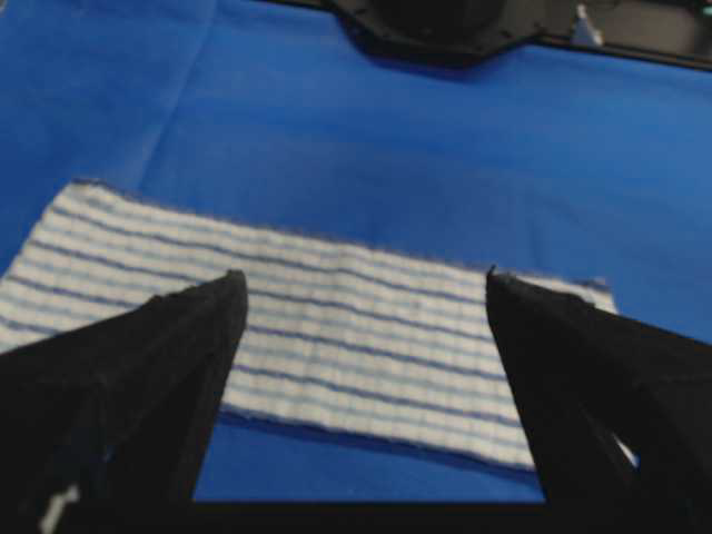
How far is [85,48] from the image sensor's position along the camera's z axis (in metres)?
0.592

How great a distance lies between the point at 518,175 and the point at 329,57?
19.9 cm

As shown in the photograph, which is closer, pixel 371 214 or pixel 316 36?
pixel 371 214

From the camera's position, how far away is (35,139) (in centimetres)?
51.5

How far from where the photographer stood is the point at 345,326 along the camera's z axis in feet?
1.371

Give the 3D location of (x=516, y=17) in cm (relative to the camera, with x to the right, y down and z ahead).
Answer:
(15.9, -22.5, 64.9)

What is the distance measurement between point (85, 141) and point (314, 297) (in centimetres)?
22.3

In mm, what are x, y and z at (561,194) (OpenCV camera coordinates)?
(163, -51, 528)

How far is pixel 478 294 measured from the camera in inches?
17.51

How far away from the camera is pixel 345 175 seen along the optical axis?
0.521 m

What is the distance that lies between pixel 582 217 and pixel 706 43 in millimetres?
305

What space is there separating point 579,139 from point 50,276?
1.345ft

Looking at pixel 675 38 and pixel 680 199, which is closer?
pixel 680 199

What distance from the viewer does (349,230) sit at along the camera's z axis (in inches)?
19.05

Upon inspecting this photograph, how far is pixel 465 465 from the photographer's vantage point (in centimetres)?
37.9

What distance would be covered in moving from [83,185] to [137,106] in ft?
0.321

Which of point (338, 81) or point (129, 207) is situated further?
point (338, 81)

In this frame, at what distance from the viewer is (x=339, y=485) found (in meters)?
0.366

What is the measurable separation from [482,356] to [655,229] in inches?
7.62

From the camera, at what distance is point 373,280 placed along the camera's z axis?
1.462 ft

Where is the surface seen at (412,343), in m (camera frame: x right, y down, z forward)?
(0.040, 0.047, 0.415)
